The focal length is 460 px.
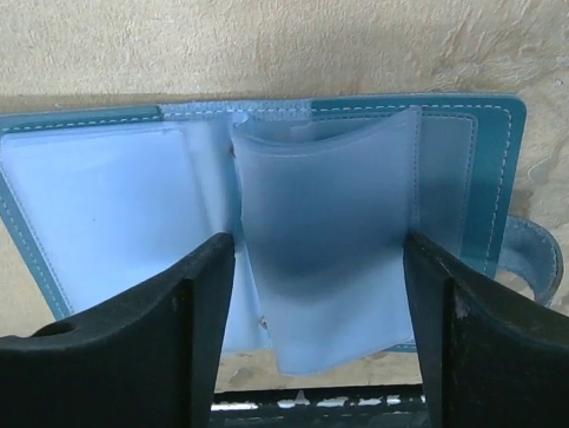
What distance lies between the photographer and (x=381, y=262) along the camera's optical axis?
150 millimetres

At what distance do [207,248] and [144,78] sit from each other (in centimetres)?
5.0

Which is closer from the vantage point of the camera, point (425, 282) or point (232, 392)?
point (425, 282)

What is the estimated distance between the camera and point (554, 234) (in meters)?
0.147

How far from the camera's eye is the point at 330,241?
143 mm

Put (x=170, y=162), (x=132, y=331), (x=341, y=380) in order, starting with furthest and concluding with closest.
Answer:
(x=341, y=380)
(x=170, y=162)
(x=132, y=331)

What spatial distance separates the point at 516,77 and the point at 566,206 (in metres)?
0.049

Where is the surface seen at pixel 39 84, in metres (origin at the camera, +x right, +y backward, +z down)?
(-0.069, -0.134, -0.037)

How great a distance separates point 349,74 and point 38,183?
100 millimetres

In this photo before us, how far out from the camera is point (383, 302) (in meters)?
0.159

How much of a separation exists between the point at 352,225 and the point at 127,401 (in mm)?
84

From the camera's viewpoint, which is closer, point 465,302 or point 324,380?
point 465,302

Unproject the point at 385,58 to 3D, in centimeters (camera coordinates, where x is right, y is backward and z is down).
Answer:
(2.7, -12.0, -4.1)

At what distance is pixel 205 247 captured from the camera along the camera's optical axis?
5.22 inches

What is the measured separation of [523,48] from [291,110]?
6.4 cm

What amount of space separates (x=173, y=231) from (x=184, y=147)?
0.031 metres

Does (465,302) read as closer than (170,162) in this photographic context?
Yes

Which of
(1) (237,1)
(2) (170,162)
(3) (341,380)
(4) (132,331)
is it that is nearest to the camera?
(4) (132,331)

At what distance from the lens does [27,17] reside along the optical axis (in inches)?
4.85

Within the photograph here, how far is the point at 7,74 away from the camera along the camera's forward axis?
0.133 m

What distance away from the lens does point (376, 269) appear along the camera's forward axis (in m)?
0.151

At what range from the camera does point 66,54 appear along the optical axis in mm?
128

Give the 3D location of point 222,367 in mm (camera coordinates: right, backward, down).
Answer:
(-26, -200, 64)
